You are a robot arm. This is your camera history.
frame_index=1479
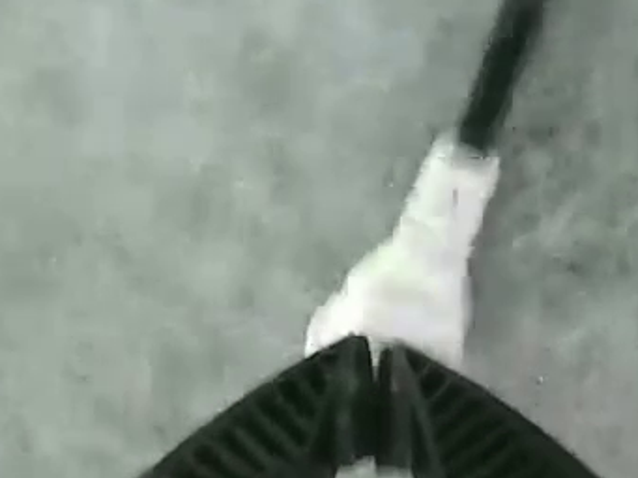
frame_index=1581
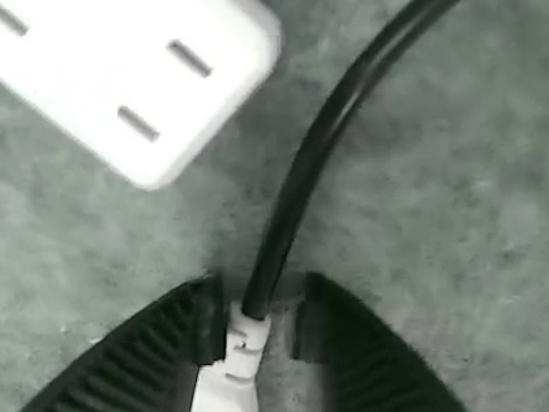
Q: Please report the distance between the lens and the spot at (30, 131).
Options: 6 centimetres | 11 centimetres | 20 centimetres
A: 11 centimetres
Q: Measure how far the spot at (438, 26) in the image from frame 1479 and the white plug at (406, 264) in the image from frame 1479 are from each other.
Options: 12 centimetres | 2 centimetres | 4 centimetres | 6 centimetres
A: 4 centimetres
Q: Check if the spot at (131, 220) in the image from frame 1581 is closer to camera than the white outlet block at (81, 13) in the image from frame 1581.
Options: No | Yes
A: No
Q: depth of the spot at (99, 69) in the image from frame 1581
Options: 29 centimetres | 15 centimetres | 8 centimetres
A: 8 centimetres
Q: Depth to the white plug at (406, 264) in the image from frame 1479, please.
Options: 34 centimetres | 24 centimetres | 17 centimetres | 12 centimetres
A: 12 centimetres
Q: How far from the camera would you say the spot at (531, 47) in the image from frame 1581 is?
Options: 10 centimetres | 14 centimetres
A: 10 centimetres
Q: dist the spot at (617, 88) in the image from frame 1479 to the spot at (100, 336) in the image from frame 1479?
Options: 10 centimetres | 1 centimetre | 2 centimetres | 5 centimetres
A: 10 centimetres
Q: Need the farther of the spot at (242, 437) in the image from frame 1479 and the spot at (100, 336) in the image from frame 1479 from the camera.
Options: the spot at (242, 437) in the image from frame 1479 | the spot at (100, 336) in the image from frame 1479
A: the spot at (100, 336) in the image from frame 1479
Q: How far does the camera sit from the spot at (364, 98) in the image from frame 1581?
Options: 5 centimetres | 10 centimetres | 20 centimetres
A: 10 centimetres
